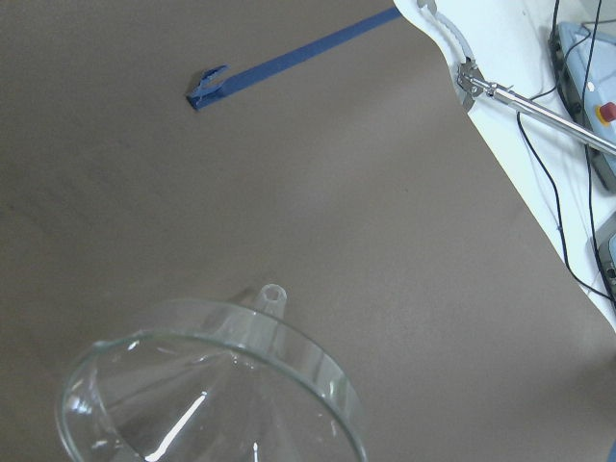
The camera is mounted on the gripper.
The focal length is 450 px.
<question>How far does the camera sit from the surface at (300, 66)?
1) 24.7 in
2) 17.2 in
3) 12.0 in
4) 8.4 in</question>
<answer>3)</answer>
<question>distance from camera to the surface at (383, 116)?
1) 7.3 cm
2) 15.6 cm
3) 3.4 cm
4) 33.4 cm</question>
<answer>4)</answer>
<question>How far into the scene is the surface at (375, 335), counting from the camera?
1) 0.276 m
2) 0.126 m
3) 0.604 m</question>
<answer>1)</answer>
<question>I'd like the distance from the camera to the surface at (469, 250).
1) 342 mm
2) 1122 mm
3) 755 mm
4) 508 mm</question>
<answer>1)</answer>
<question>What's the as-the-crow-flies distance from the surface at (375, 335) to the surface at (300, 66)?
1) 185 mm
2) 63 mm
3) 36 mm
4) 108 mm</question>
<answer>1)</answer>
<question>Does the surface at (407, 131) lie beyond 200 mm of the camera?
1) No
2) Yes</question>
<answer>2)</answer>
